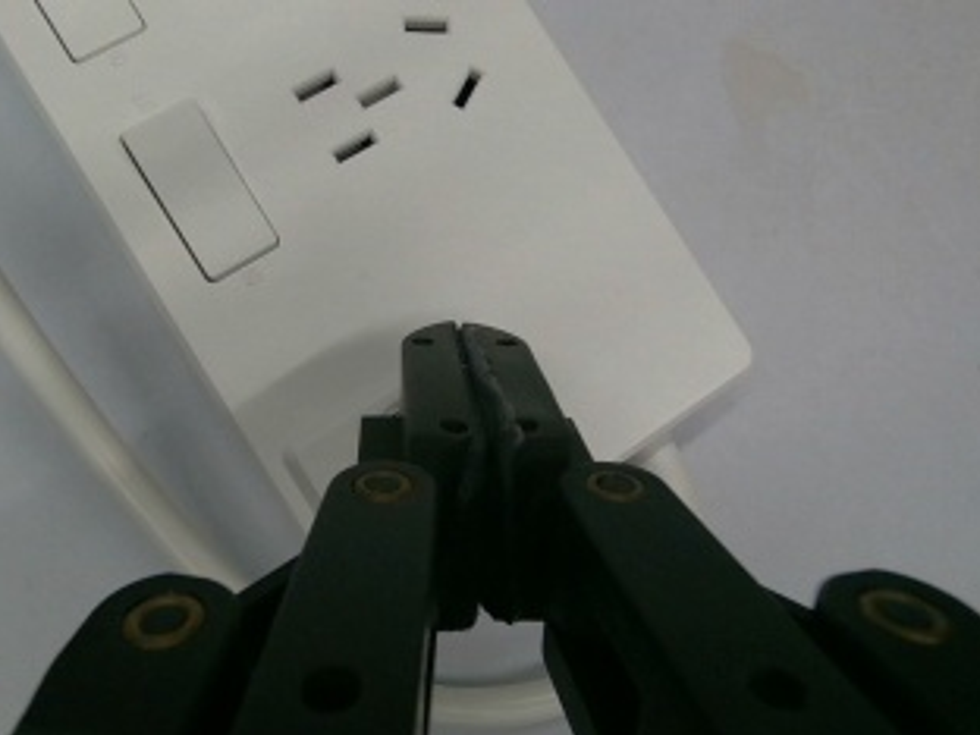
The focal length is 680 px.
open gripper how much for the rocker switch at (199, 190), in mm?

Around 13 mm across.

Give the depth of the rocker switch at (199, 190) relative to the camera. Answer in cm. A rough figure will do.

Maybe 11 cm.

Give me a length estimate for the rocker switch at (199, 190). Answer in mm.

About 29 mm.

